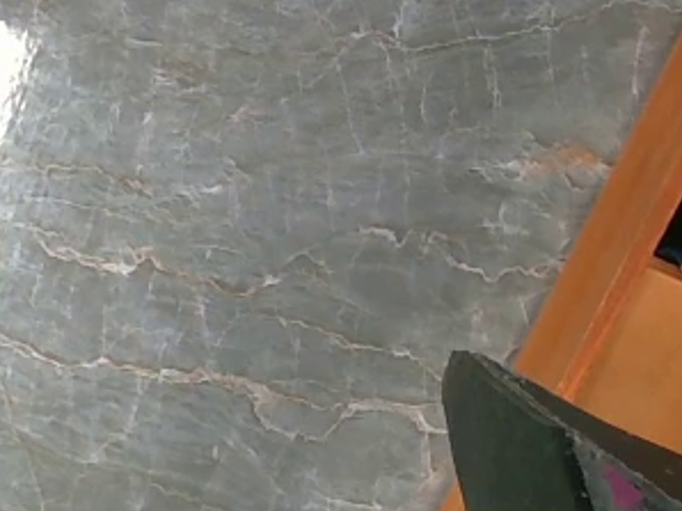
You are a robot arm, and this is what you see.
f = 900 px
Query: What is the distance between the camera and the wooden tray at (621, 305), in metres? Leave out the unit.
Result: 0.277
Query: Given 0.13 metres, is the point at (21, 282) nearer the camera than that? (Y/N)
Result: N
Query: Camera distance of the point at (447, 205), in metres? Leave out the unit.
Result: 0.319
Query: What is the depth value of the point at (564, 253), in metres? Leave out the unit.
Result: 0.323
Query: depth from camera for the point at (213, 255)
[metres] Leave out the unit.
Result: 0.320
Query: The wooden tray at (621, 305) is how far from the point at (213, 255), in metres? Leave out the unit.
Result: 0.135
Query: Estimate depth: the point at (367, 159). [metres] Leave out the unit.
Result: 0.316
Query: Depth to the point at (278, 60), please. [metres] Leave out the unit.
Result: 0.311
